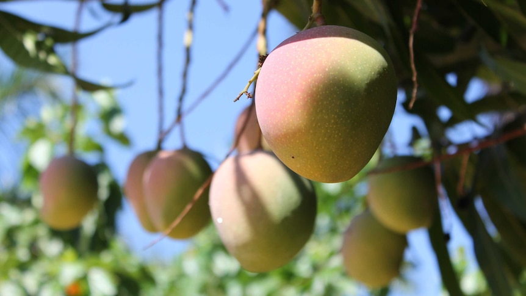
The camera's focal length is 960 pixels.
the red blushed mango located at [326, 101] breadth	92 millimeters
